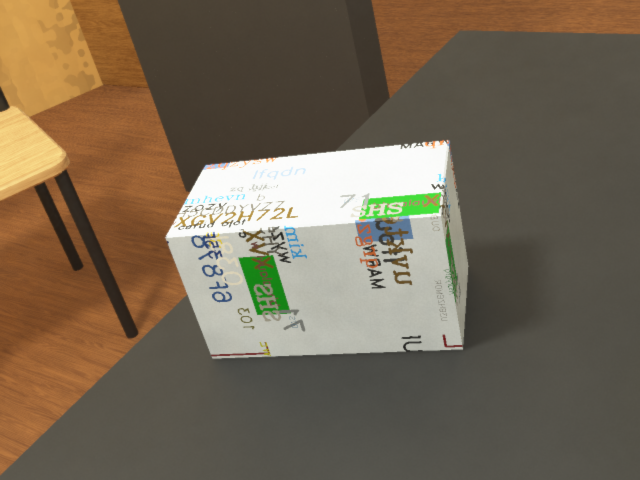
Q1. How far into the scene is the box at pixel (326, 253), counting from the camera, in meters? Tell me briefly.
A1. Depth: 0.368 m.

Q2. I'd like the distance from the camera to the point at (221, 328). Report lengths in meters. Tell me briefly.
A2. Somewhere near 0.406 m.

Q3. What's the z-distance of the point at (215, 301) from the camera, in meters? Tell me briefly.
A3. Roughly 0.396 m.

Q4. Tell me the distance from the viewpoint to the point at (432, 35). Report lengths in meters. Tell me briefly.
A4. Around 2.951 m.

Q5. Tell me how far it is between the point at (432, 35) and the box at pixel (326, 253). Report lengths in meters. Answer in a sentence.
A5. I'd say 2.710 m.

Q6. How much distance separates the camera from the point at (451, 333), in meters? Answer in a sentence.
A6. It's 0.382 m away.

Q7. Which is nearer to the camera, would you say: the point at (297, 153) or the point at (303, 350)? Answer in a sentence.
A7. The point at (303, 350) is nearer the lens.

